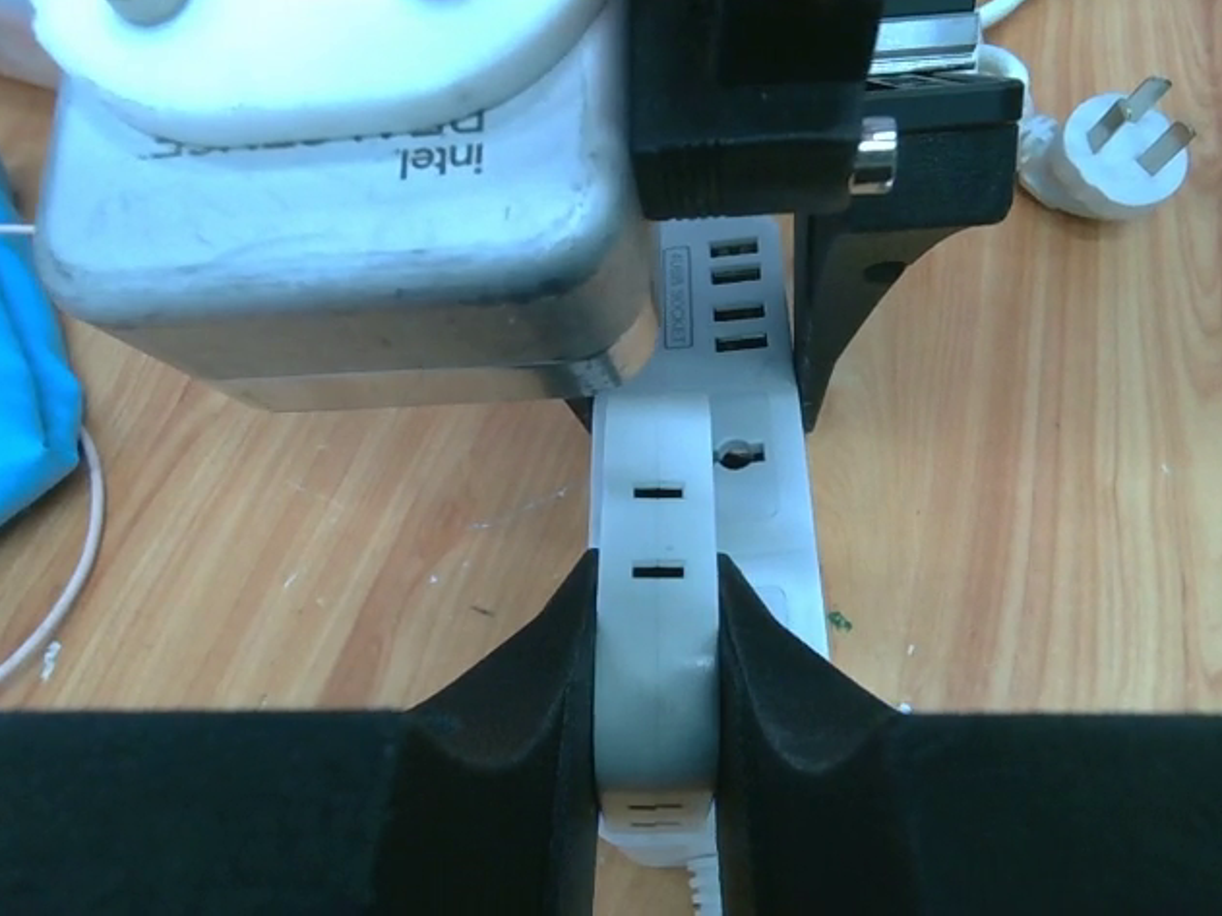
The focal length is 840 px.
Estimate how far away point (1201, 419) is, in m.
0.209
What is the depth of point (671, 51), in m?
0.055
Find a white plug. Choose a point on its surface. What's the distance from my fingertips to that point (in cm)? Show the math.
Where the fingertips would meet: at (665, 564), depth ≈ 14.9 cm
White plug: at (1102, 161), depth ≈ 22.3 cm
Ahead = object depth - fingertip depth = 22.3 - 14.9 = 7.4 cm
Right of the fingertips ≈ 11.7 cm
Down from the fingertips ≈ -9.9 cm
Total distance = √(ahead² + right² + down²) = √(7.4² + 11.7² + (-9.9)²) = 17.0 cm
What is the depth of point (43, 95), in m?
0.365
